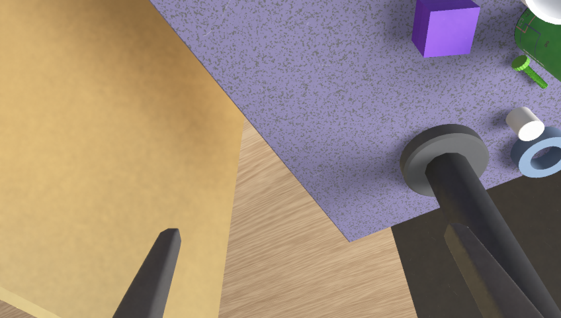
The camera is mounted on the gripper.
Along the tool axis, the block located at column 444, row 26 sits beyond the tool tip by 228 mm.
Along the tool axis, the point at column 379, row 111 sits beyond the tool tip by 272 mm.
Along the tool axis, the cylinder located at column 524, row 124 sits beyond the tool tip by 243 mm.
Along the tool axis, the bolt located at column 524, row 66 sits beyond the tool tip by 252 mm.
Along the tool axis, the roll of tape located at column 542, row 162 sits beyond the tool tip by 263 mm.
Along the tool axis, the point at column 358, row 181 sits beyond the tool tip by 277 mm.
